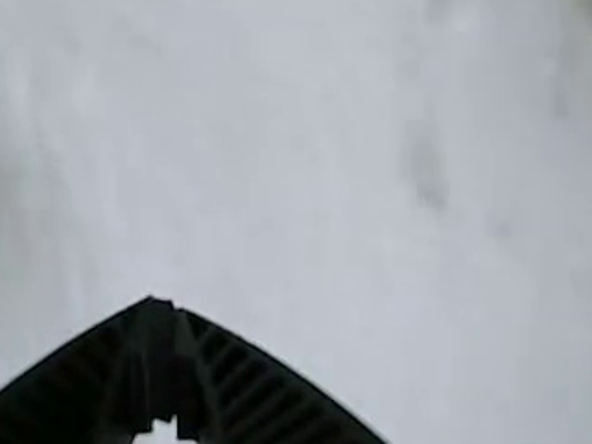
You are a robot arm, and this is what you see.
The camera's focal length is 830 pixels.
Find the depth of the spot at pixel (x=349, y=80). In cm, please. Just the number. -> 19.0
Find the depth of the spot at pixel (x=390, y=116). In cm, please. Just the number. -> 19.0
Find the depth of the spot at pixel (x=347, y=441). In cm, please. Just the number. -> 10.3
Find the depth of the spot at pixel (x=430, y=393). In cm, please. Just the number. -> 19.8
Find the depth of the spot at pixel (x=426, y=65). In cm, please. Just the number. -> 18.8
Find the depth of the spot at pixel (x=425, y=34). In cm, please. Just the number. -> 18.7
